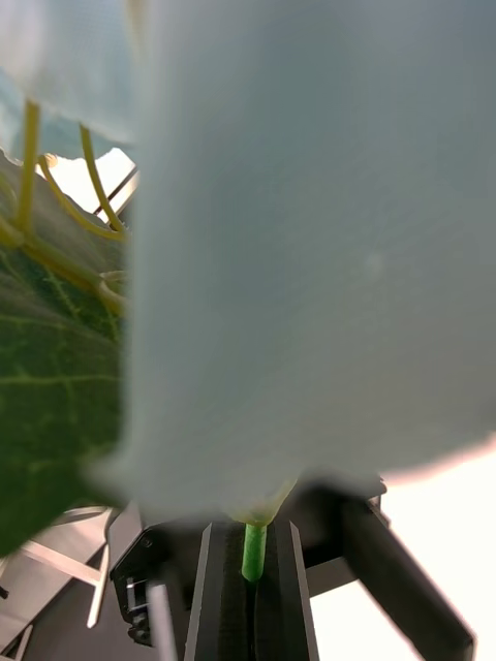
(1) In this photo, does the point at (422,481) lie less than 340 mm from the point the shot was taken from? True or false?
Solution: false
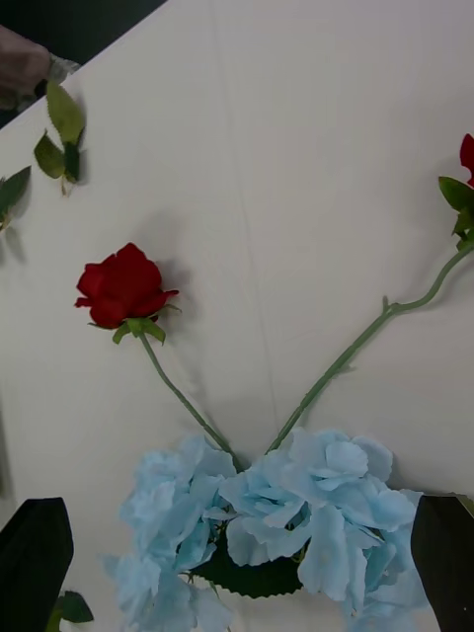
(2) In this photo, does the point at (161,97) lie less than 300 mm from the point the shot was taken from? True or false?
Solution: false
